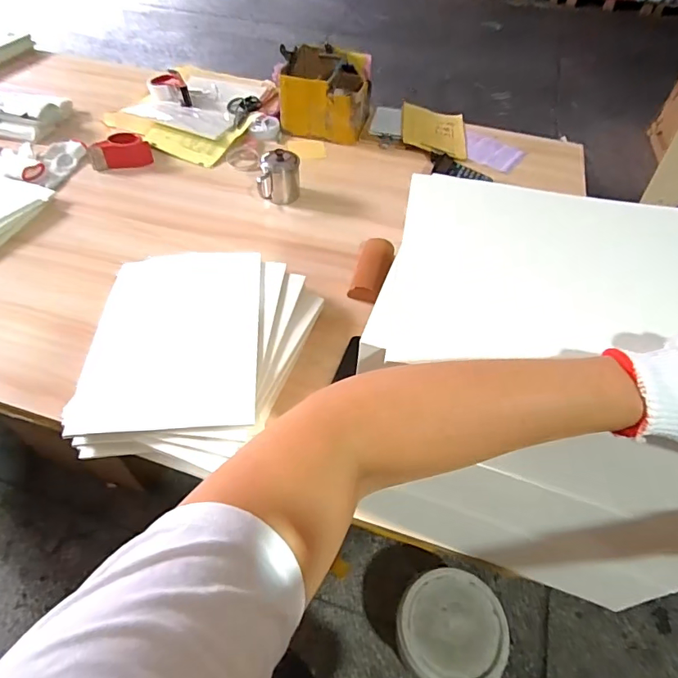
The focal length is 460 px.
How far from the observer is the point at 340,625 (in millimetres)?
1288

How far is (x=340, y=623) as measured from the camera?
4.234 feet

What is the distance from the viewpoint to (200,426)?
2.245 ft

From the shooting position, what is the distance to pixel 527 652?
4.163 ft

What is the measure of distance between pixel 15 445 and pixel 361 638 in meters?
1.21

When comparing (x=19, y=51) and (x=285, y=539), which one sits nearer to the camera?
(x=285, y=539)

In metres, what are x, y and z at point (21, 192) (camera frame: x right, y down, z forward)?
(-0.731, -0.339, 1.070)

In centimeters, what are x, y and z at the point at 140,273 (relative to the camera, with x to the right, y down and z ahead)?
(-36.8, -12.1, 86.1)

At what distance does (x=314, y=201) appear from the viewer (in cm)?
114.2

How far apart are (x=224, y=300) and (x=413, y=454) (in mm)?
626

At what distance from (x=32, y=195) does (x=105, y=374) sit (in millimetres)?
620

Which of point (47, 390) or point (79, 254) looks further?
point (79, 254)

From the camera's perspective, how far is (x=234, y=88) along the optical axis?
4.955 feet

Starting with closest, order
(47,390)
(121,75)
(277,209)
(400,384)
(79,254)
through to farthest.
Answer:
(400,384) → (47,390) → (79,254) → (277,209) → (121,75)

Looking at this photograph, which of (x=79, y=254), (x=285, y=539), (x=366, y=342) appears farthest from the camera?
(x=79, y=254)

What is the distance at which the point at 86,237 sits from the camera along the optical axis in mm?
1011

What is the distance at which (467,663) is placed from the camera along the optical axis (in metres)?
1.05

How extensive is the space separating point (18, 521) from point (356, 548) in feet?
3.61

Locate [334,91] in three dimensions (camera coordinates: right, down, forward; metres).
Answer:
(-0.012, -0.652, 1.223)

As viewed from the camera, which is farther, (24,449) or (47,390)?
(24,449)

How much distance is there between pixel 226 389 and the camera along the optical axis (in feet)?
2.37

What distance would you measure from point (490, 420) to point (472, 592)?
1.06 meters

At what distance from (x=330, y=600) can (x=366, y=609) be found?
10.9 cm
